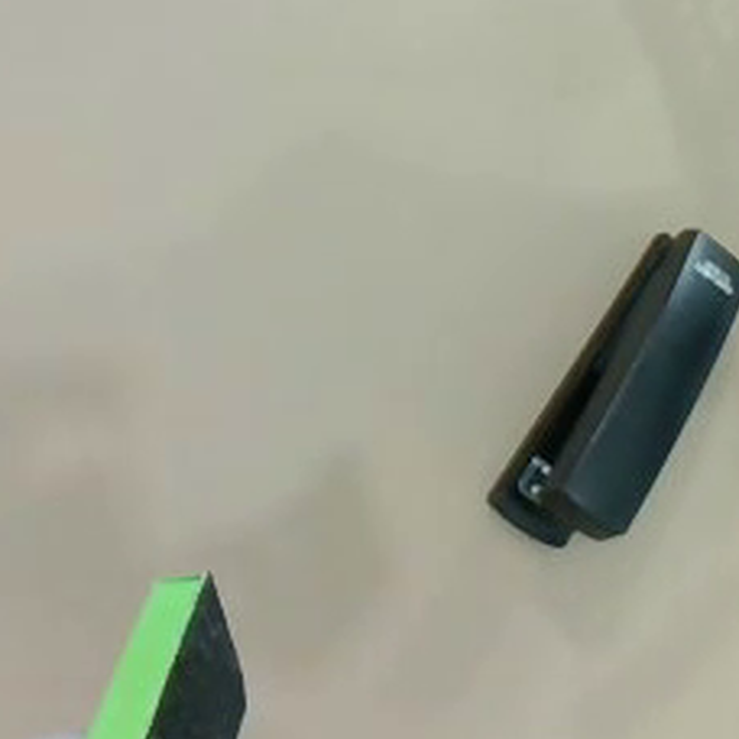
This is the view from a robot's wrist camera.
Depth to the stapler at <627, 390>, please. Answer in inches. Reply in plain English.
The stapler at <627, 390> lies at roughly 14.8 inches from the camera.
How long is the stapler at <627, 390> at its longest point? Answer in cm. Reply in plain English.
The object referred to as the stapler at <627, 390> is roughly 12.0 centimetres long.
